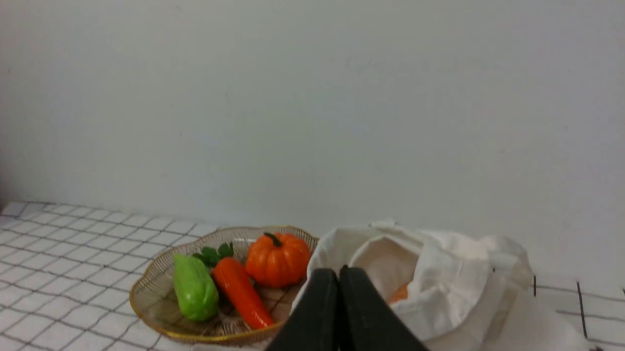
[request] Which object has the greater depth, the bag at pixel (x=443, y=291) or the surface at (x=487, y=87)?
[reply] surface at (x=487, y=87)
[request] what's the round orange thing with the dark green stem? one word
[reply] Pumpkin
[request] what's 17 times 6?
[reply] 17 times 6 is 102.
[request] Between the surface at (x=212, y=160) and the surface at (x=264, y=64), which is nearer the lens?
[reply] surface at (x=264, y=64)
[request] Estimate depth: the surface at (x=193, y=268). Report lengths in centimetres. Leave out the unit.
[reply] 54.1
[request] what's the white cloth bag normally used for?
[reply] carrying or storing things
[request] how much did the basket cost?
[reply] Can't tell the basket's price from a photo.
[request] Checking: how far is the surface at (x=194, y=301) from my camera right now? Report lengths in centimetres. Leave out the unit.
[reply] 50.0
